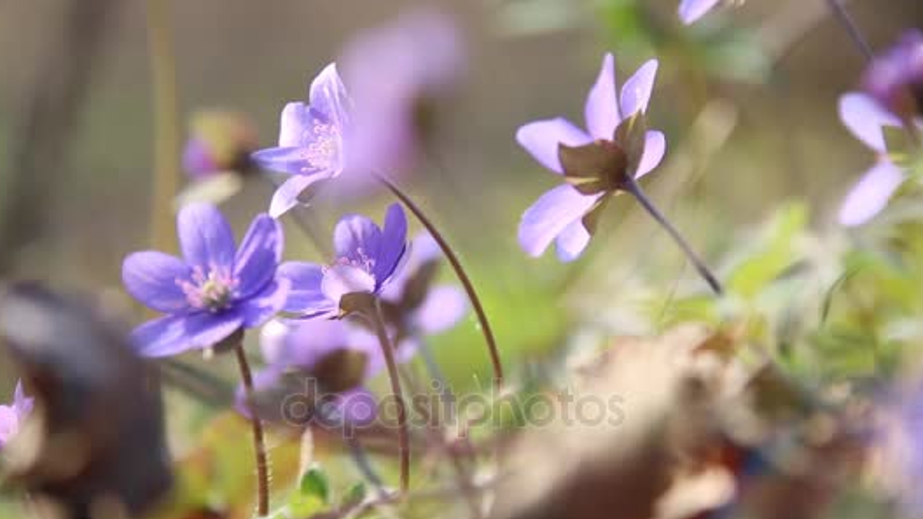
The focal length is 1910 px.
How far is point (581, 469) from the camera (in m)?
0.176
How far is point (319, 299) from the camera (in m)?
0.223
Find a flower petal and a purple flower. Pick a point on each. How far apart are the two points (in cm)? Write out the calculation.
Flower petal: at (184, 332), depth ~ 22.3 cm
Purple flower: at (603, 152), depth ~ 22.9 cm
Offset across the image ~ 5.4 cm
Depth offset = 22.9 - 22.3 = 0.6 cm
Distance = sqrt(offset across the image**2 + depth offset**2) = sqrt(5.4**2 + 0.6**2) = 5.4 cm
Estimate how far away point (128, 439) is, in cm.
18.3
